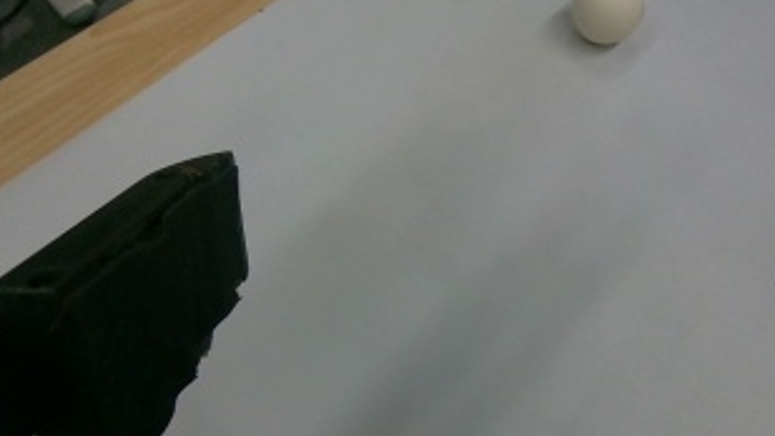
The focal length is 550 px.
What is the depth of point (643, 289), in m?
0.251
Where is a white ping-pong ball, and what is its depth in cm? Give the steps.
Position in the image: (608, 1)
Opposite edges: (573, 8), (643, 8)
Span in pixels = 643 - 573 = 70 px
Actual span ~ 3.8 cm
Distance from the camera = focal length * actual span / span in pixels = 550 * 3.8 / 70 = 29.9 cm
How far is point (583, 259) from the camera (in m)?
0.259
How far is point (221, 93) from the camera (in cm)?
31.1
